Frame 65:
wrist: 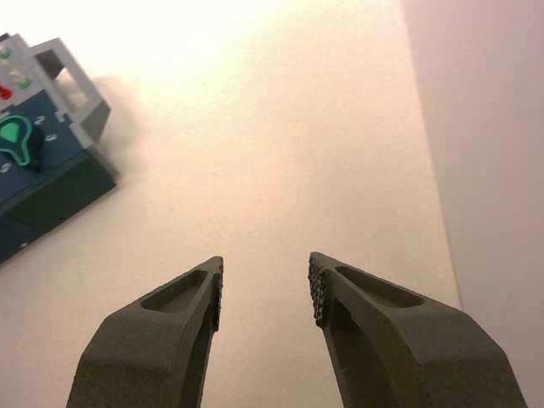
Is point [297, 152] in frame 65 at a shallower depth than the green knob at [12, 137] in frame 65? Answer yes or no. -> No.
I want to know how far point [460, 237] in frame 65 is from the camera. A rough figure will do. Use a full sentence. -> The distance from the camera to point [460, 237] in frame 65 is 0.41 meters.
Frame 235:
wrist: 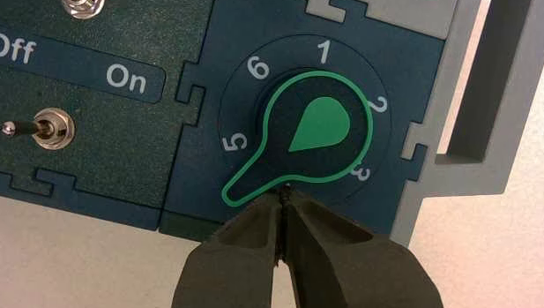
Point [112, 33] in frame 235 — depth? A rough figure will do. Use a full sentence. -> As far as I can tell, point [112, 33] in frame 235 is 0.15 meters from the camera.
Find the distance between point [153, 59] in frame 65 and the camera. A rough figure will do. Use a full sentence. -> Along the camera's viewing axis, point [153, 59] in frame 65 is 0.51 meters out.
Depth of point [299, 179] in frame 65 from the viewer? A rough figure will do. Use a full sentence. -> The camera sees point [299, 179] in frame 65 at a depth of 0.45 meters.
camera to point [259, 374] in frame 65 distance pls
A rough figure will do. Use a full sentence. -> In camera coordinates, point [259, 374] in frame 65 has a depth of 0.37 meters.
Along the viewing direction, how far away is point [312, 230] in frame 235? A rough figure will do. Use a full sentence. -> The estimated depth of point [312, 230] in frame 235 from the camera is 0.10 meters.
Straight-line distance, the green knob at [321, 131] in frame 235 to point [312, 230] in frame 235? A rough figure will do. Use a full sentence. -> From the green knob at [321, 131] in frame 235 to point [312, 230] in frame 235 it is 0.05 meters.
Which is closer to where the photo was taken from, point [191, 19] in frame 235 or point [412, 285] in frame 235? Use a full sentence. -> Of point [191, 19] in frame 235 and point [412, 285] in frame 235, nearest the camera position is point [412, 285] in frame 235.
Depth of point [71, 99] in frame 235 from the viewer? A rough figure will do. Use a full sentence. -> From the lens, point [71, 99] in frame 235 is about 0.15 meters away.
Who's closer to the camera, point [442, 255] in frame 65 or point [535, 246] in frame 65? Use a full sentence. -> Of point [442, 255] in frame 65 and point [535, 246] in frame 65, the shallower in depth is point [535, 246] in frame 65.
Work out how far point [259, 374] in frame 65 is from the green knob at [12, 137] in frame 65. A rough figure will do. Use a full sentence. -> The Euclidean distance from point [259, 374] in frame 65 to the green knob at [12, 137] in frame 65 measures 0.35 meters.
